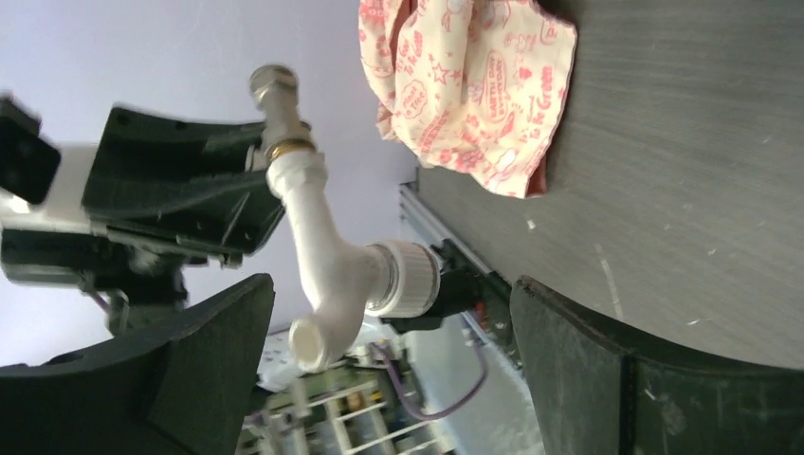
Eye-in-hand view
Input: In this wrist-cam shot, is the faucet seen at [322, 246] right of the fingers?
Output: nope
Input: Along the tool's pointing axis, how far past the tip is the faucet seen at [322, 246]?
Output: The faucet seen at [322, 246]: 1.9 cm.
